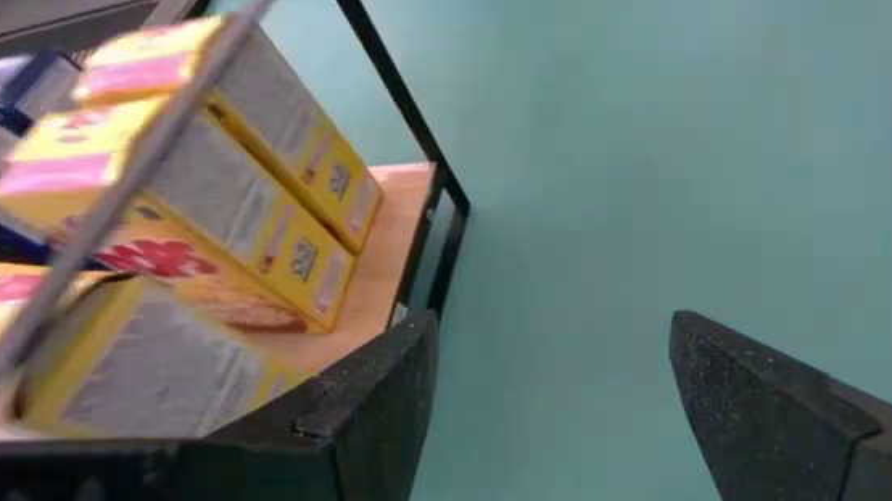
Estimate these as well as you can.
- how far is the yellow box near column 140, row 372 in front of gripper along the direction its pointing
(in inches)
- 0.8in.
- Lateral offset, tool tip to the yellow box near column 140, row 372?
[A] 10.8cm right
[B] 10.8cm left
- B
